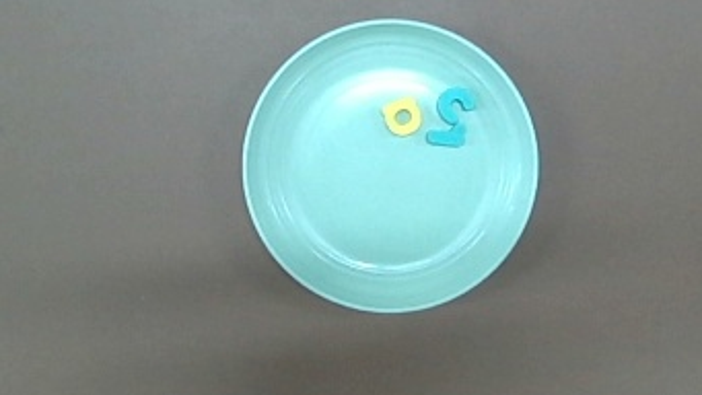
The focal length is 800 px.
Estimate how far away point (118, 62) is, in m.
0.539
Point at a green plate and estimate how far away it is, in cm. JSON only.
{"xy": [388, 188], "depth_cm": 55.6}
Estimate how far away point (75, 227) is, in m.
0.548
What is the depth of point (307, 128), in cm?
54.6
